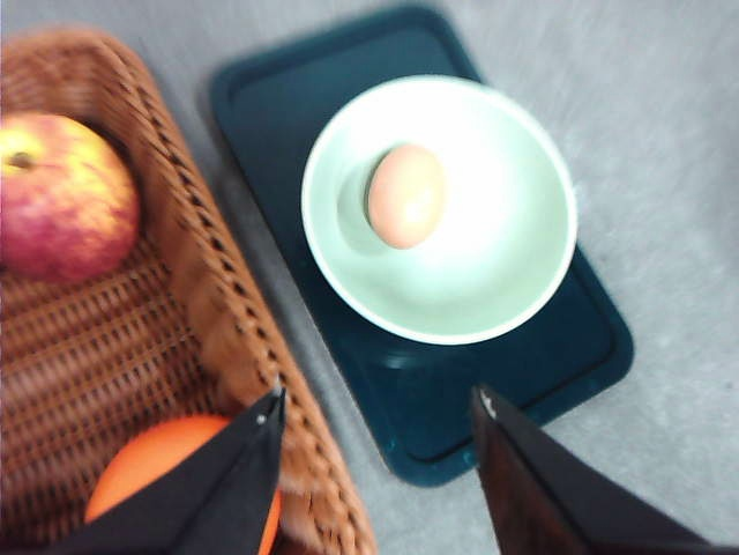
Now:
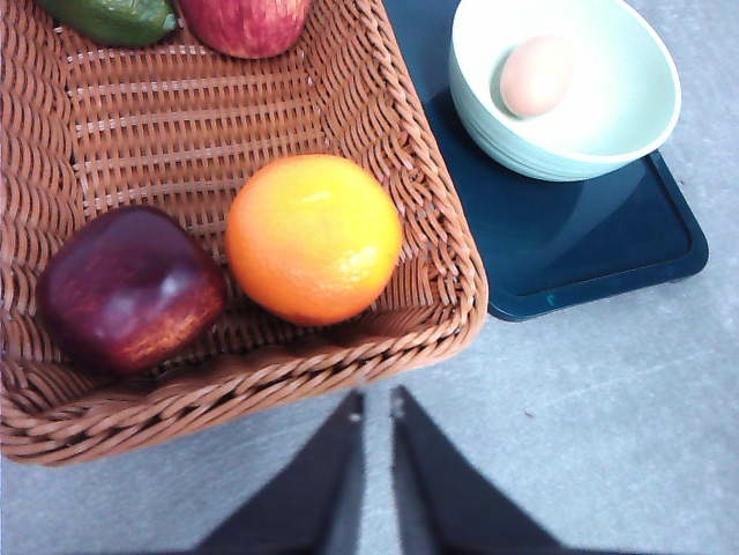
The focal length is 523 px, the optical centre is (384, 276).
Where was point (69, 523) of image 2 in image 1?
out of view
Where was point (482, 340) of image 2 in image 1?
[402, 515]
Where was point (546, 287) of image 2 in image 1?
[460, 443]
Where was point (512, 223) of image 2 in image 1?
[418, 370]
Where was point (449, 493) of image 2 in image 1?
on the gripper
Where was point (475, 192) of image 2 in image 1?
[374, 343]
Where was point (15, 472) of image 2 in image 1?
out of view
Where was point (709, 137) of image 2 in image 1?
[631, 189]
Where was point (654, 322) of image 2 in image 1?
[582, 440]
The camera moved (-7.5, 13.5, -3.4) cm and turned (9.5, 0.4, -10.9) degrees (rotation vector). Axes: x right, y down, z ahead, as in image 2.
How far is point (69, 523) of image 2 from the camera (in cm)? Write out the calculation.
In image 1: out of view, so can't triangulate
Depth by eye ~ 21.5 cm
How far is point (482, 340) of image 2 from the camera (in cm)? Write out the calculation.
In image 1: (402, 515)
Lens distortion: small
Without the rotation = (402, 515) rotated by (-9.5, -0.4, 10.9) degrees = (341, 628)
Disparity in y = 628 - 340 = 288 px
Pixels from centre = 628 - 276 = 352 px
Depth = (focal length * move down - pixels from centre * move ahead) / disparity = (523 * 13.5 - 352 * (-3.4)) / 288 = (7060.5 - (-1196.8)) / 288 = 8257.3 / 288 = 28.7 cm
